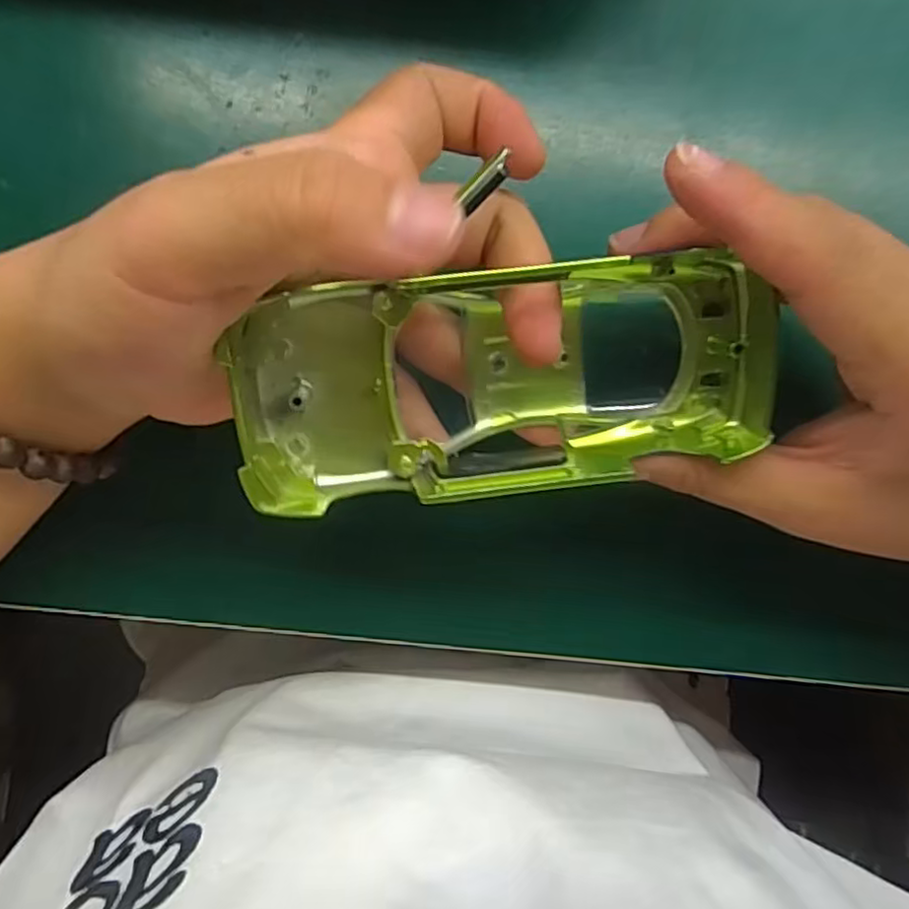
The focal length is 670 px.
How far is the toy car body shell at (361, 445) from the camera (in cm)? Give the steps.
Opposite edges: (232, 410), (776, 353)
True span ≈ 14.0 cm
Apparent span = sqrt((776 - 232)^2 + (410 - 353)^2) = 547 px
Distance = focal length * true span / apparent span = 670 * 14.0 / 547 = 17.1 cm
